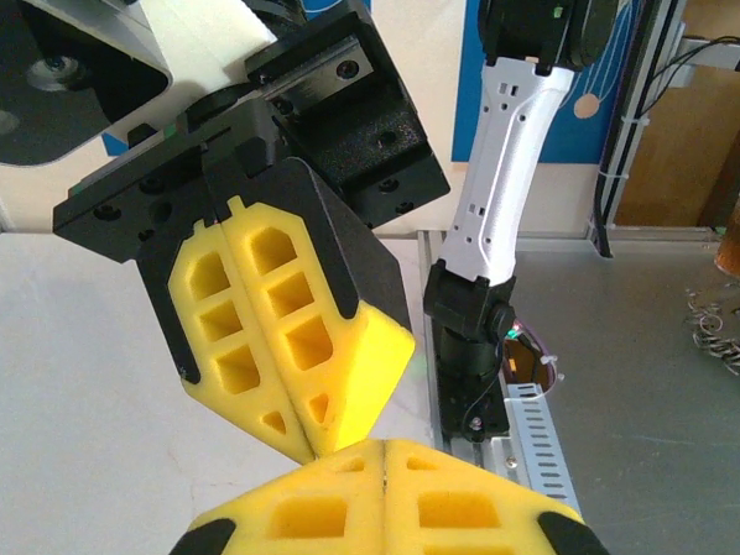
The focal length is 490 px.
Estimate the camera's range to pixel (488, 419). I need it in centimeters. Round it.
50 cm

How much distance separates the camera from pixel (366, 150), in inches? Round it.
6 in

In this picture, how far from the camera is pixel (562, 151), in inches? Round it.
29 in

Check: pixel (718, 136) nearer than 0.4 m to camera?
No

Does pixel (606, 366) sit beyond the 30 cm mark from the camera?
Yes

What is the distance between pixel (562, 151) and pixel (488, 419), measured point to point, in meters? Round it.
0.44 m

